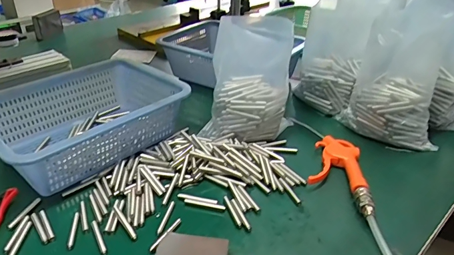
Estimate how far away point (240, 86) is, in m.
0.587
